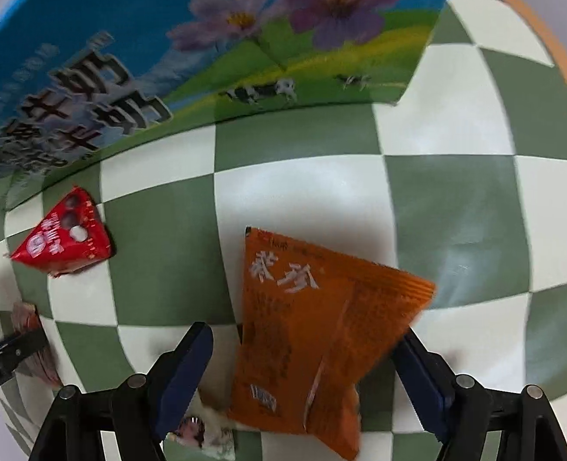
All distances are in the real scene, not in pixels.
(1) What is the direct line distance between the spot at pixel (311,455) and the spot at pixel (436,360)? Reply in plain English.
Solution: Going straight from the spot at pixel (311,455) to the spot at pixel (436,360) covers 4.4 inches.
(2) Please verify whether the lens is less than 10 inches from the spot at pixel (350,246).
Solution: yes
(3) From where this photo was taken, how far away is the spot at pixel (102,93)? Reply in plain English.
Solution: The camera's distance to the spot at pixel (102,93) comes out to 3.4 inches.
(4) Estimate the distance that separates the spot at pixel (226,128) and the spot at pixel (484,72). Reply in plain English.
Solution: distance from the spot at pixel (226,128) to the spot at pixel (484,72) is roughly 6.9 inches
